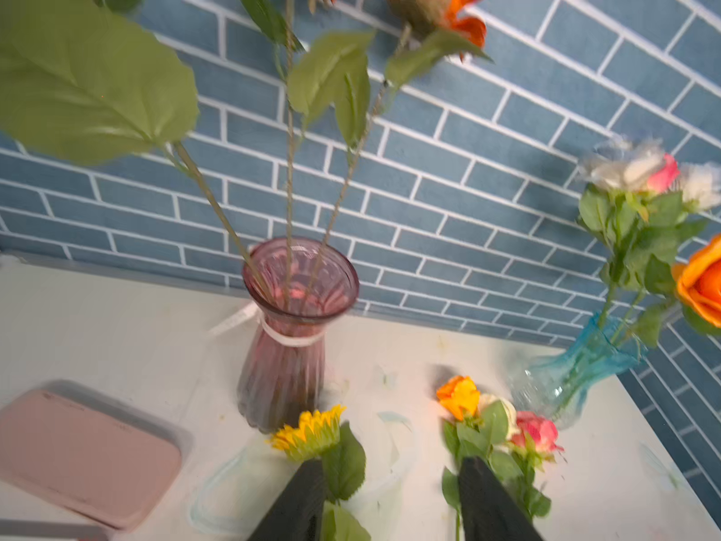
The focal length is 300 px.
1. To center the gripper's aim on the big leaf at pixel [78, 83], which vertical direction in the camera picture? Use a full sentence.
To point right at the big leaf at pixel [78, 83], the image-frame shift for the gripper is up.
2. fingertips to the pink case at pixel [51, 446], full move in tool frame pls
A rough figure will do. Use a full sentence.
Using the gripper's own axes, the move from the fingertips to the pink case at pixel [51, 446] is 13 inches left, 6 inches down and 5 inches forward.
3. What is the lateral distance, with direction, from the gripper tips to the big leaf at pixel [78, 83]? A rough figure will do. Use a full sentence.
In the left-right direction, the big leaf at pixel [78, 83] is displaced from the claw by 6 inches left.
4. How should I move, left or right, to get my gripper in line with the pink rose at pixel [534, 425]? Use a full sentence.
The pink rose at pixel [534, 425] is positioned to the gripper's right.
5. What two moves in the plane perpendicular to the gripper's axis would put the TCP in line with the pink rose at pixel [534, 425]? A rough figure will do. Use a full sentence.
To line the gripper up with the pink rose at pixel [534, 425] in its own frame, it should move 9 inches right and 11 inches down.
